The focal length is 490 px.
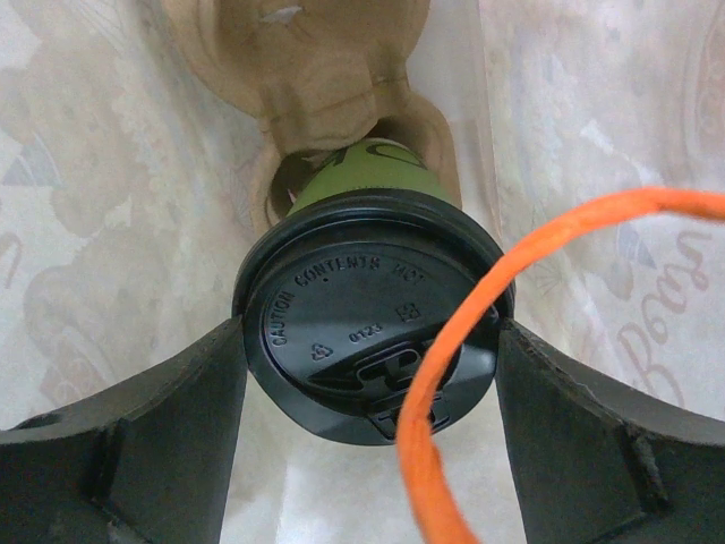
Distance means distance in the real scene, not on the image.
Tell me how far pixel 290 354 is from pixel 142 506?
6.8 centimetres

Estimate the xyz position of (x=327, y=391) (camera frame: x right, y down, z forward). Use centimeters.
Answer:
(-1.0, 3.6, 14.7)

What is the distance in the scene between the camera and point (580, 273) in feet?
1.06

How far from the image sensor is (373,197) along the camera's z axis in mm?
133

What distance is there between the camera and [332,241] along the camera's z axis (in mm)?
131

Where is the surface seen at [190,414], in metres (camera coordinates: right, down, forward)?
(-0.034, 0.028, 0.098)

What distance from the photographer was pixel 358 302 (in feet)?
0.45

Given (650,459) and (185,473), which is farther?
(185,473)

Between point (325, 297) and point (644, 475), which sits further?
point (325, 297)

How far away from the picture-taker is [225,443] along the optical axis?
120 mm

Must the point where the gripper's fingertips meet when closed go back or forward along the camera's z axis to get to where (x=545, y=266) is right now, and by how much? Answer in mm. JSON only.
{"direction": "forward", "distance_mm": 178}

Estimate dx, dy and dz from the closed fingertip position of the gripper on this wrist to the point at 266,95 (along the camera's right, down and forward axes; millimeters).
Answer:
(-42, -89, 50)

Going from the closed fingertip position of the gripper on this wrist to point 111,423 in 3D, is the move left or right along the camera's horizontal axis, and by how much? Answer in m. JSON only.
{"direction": "left", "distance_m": 0.040}

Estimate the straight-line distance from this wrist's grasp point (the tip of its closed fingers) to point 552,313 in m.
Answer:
0.22

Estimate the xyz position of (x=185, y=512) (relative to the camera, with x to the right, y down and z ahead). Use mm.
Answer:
(-34, 47, 96)

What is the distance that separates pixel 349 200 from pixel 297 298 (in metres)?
0.03

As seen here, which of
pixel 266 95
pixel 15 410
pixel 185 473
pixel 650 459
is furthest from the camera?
pixel 15 410

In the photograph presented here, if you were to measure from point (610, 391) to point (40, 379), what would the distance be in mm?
284

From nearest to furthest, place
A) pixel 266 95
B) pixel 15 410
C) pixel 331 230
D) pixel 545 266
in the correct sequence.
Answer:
pixel 331 230 → pixel 266 95 → pixel 15 410 → pixel 545 266

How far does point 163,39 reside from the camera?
0.754ft

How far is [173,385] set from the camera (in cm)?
9.3

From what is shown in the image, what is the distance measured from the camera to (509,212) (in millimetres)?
309

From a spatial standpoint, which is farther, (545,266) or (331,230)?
(545,266)

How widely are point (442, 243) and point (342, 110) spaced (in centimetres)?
9.8

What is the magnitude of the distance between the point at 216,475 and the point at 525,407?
74mm

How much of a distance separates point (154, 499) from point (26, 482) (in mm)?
33

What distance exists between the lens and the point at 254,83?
19.7 centimetres
